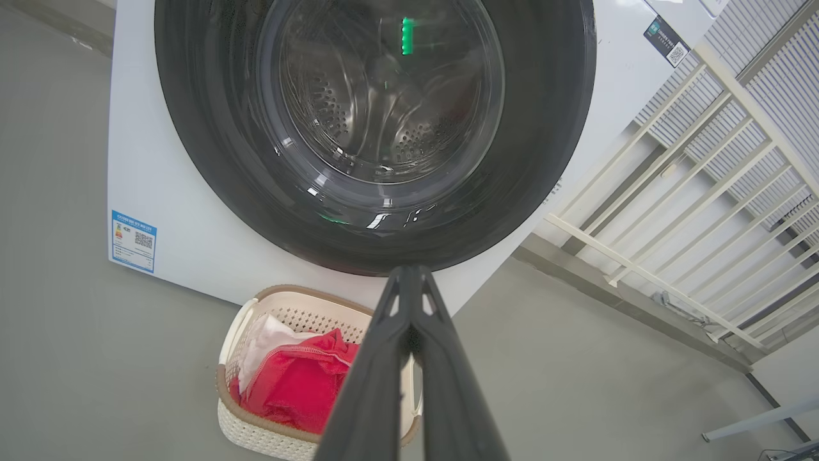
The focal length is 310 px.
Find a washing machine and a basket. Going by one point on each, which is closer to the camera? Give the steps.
Washing machine: at (354, 138), depth ≈ 44.2 cm
Basket: at (311, 311), depth ≈ 52.6 cm
Comparison: 44.2 < 52.6
Closer: washing machine
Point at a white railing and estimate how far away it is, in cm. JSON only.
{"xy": [729, 301], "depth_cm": 180.0}
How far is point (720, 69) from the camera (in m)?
1.137
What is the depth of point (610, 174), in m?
1.447
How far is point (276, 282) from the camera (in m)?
0.526
